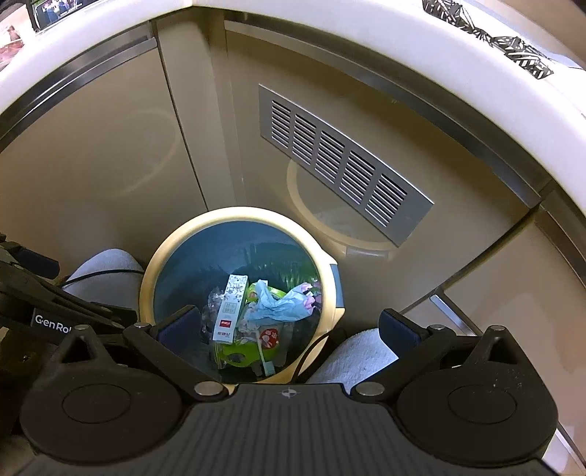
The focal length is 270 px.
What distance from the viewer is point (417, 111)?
16.8cm

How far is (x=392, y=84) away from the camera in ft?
0.545

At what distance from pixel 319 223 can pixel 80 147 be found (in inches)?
13.70

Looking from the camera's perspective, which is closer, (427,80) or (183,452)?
(183,452)

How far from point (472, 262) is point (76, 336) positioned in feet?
0.917

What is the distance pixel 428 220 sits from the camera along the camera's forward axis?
230mm

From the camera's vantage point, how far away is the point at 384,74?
0.538 feet

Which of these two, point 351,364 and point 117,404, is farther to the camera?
point 351,364

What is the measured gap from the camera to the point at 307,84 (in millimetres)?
232

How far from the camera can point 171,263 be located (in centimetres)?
41.4

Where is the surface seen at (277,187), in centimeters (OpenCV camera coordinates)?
(-2.2, -8.8, 42.1)

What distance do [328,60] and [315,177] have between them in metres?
0.154

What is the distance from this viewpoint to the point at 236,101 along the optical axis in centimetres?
34.2

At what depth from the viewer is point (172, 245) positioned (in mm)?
403

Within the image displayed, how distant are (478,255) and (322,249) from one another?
26.3 centimetres

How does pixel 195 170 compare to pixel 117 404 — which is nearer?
pixel 117 404

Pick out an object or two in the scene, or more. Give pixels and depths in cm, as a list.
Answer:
- green wrapper (237, 356): 46.5 cm
- metal vent grille (341, 161): 27.2 cm
- white carton (230, 309): 51.1 cm

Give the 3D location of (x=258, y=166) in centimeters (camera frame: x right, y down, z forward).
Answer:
(-5.1, -12.2, 41.8)
